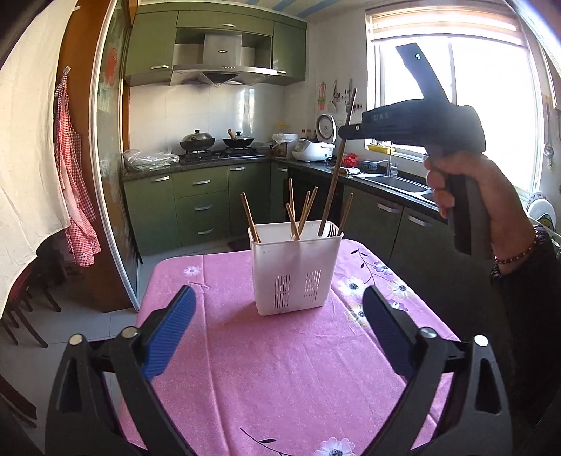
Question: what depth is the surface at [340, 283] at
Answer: ~18.0in.

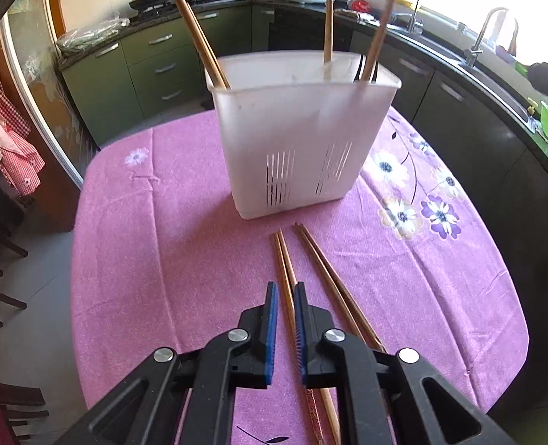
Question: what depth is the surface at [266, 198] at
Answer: ~9.0in.

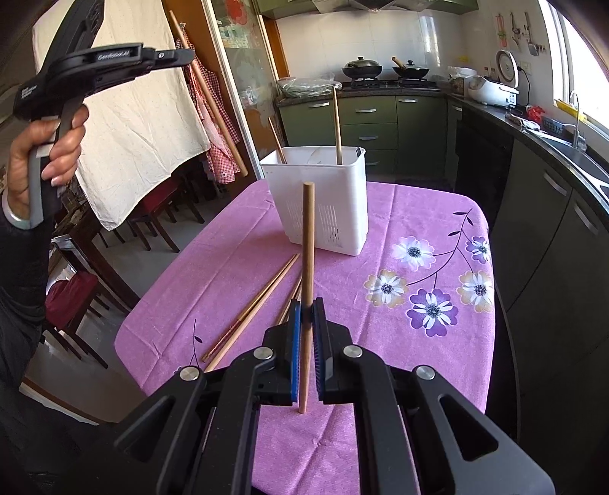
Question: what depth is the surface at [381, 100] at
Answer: ~52.5in.

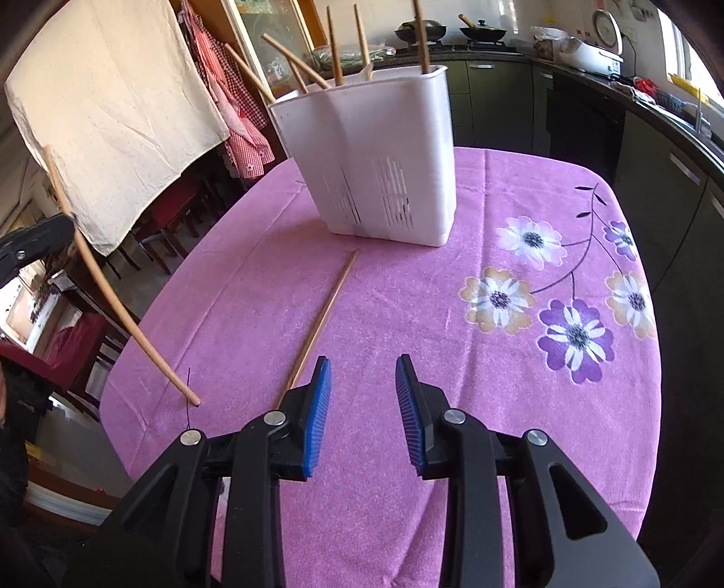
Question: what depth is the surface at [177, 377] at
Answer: ~7.5in.

